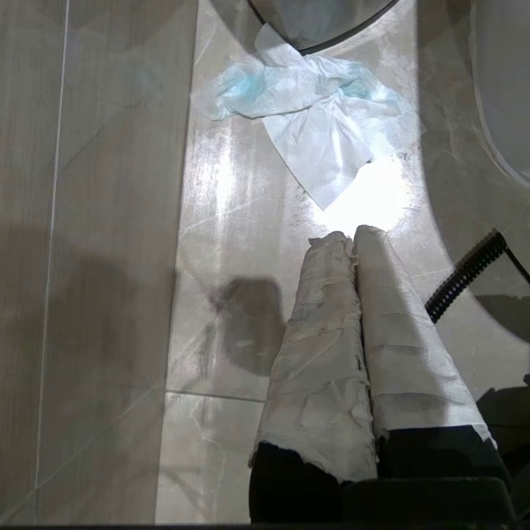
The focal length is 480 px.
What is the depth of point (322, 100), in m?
0.58
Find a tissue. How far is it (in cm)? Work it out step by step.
Pixel: (338, 118)
Edges: (278, 151), (350, 60)
Apparent size = sqrt((350 - 278)^2 + (151 - 60)^2) = 116 px
Actual size: about 14.1 cm
Depth = focal length * actual size / apparent size = 480 * 14.1 / 116 = 58.3 cm
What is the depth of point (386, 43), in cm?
58.9
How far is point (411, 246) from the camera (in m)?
0.60
